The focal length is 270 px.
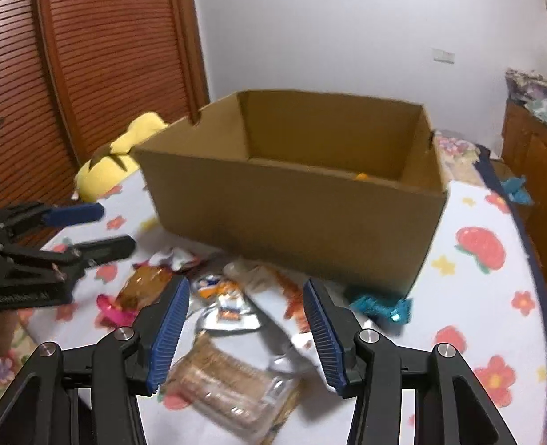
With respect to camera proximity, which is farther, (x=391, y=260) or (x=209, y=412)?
(x=391, y=260)

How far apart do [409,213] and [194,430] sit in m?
0.225

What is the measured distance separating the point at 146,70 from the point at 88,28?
348 millimetres

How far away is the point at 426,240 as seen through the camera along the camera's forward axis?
0.184 meters

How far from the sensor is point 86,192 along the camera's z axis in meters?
0.608

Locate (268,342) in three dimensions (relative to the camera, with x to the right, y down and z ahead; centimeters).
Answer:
(-0.3, 10.3, 22.0)

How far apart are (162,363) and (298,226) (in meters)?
0.173

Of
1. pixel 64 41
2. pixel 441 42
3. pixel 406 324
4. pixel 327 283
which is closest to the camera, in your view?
pixel 406 324

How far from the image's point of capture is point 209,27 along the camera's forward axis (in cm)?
181.0

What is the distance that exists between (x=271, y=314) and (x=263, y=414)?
8.2cm

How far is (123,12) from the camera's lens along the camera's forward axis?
710 mm

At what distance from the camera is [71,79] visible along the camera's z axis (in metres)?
0.624

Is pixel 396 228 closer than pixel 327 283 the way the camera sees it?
Yes

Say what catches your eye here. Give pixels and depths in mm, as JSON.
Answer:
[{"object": "biscuit pack", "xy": [226, 388], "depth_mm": 169}, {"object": "teal packet", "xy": [380, 308], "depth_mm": 222}]

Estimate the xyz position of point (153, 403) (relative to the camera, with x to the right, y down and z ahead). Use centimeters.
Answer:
(-9.3, 15.1, 17.3)

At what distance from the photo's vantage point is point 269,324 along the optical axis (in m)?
0.234

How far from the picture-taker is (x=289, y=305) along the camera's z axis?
22.2cm

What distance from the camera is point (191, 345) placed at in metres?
0.218
